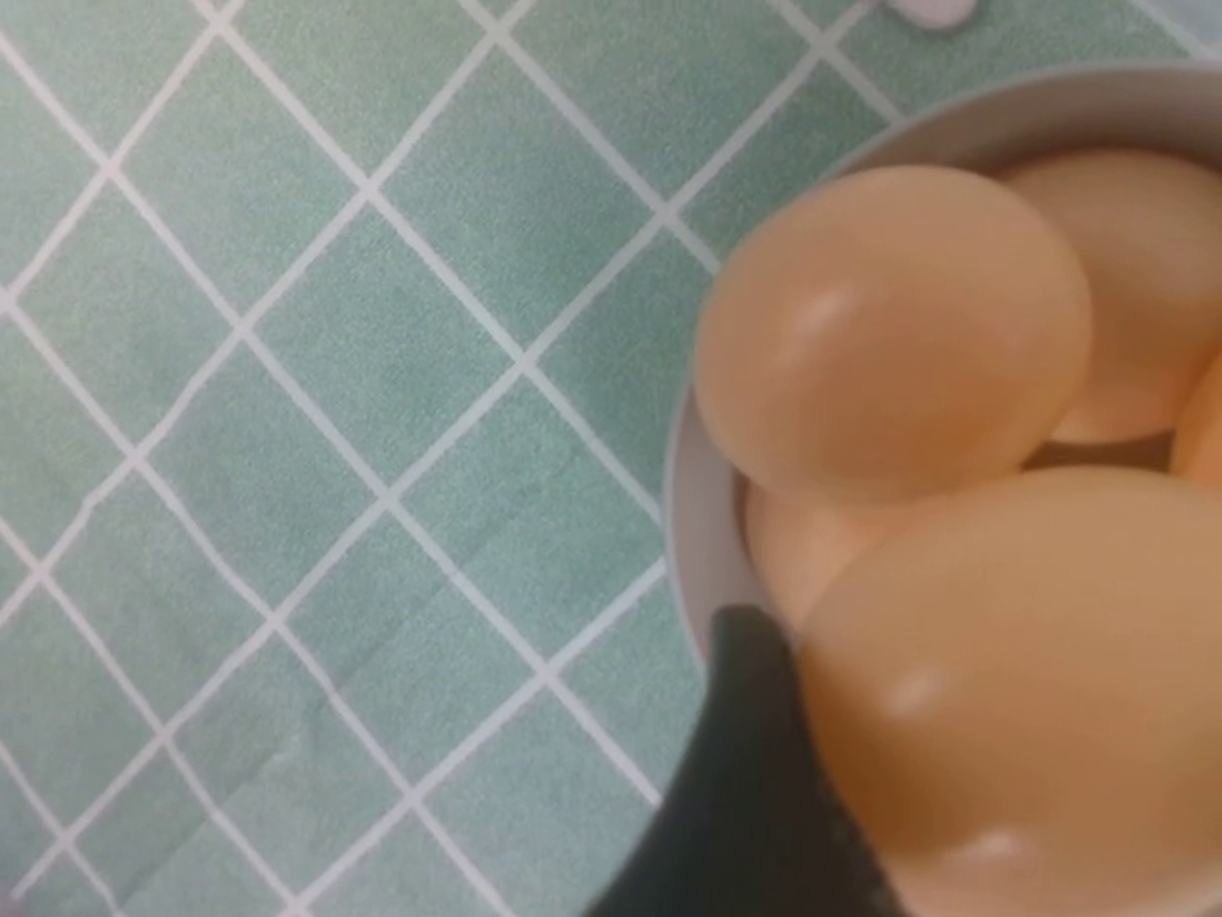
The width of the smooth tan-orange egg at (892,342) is 4.7cm.
